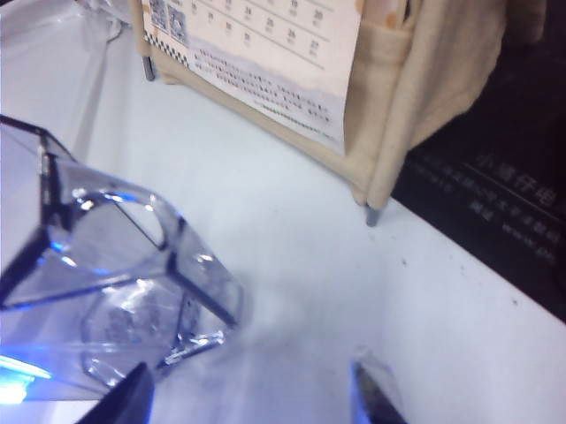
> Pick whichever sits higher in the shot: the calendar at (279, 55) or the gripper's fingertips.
the calendar at (279, 55)
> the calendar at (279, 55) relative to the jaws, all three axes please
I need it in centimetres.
0.3 right / 4.9 up / 11.7 forward
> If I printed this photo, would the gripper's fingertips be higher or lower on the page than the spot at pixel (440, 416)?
higher
